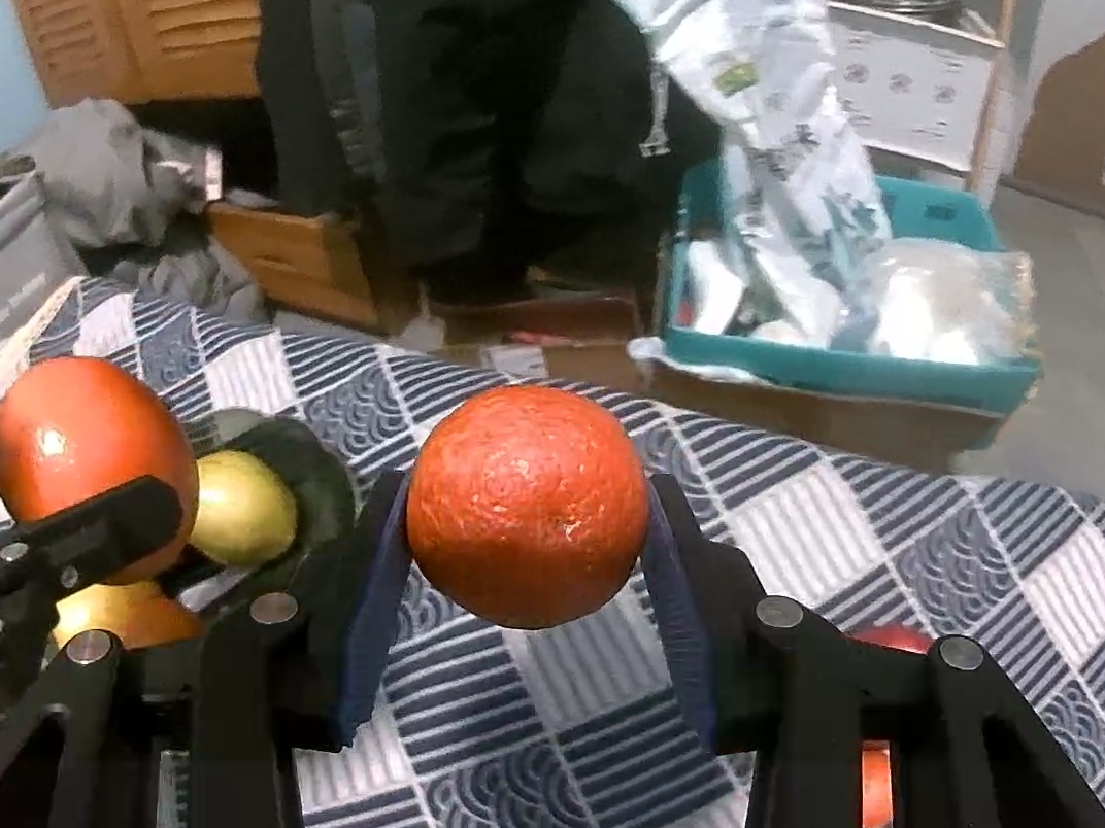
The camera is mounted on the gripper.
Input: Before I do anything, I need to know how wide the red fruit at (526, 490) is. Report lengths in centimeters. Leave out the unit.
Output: 4.1
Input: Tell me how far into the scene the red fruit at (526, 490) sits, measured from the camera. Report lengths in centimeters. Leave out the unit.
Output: 9.8
